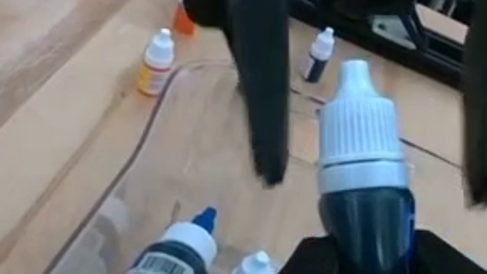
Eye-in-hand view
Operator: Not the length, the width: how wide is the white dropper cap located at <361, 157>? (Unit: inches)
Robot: Approx. 0.6 in.
